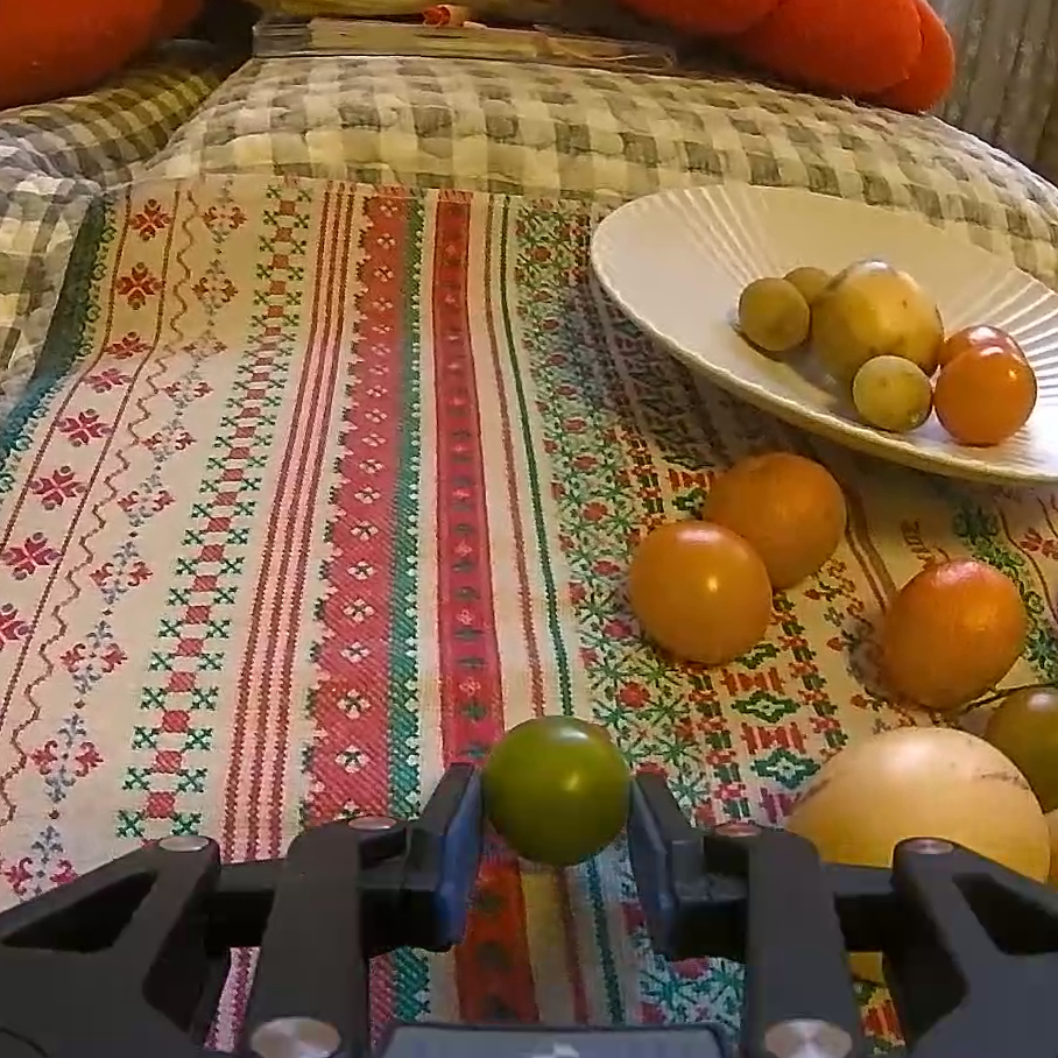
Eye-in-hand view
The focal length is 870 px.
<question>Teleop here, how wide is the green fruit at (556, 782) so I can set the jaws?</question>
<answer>2.5 cm</answer>
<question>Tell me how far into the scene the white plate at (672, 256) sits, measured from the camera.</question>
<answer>31.4 cm</answer>
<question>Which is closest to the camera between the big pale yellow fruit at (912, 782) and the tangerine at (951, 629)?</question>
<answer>The big pale yellow fruit</answer>
